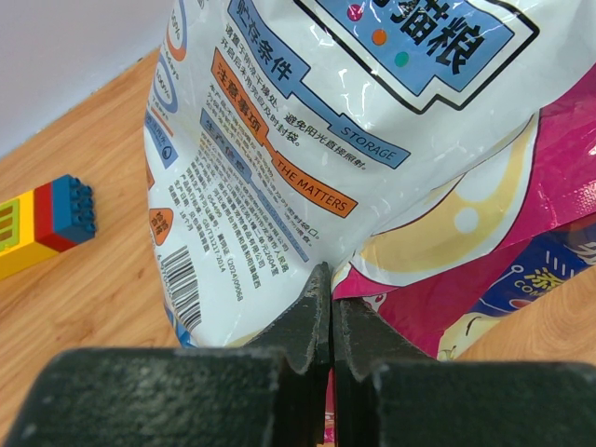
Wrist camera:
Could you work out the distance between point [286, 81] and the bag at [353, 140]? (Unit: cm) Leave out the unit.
2.7

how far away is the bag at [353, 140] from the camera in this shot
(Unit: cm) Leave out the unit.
11.3

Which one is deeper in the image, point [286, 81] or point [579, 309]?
point [579, 309]

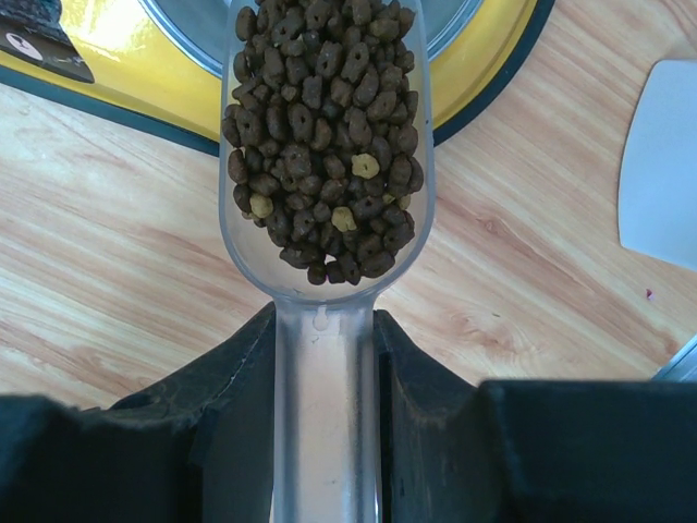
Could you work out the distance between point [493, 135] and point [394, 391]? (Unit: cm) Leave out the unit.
18.0

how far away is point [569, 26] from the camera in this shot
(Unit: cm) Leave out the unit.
21.0

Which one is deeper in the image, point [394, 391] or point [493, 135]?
point [493, 135]

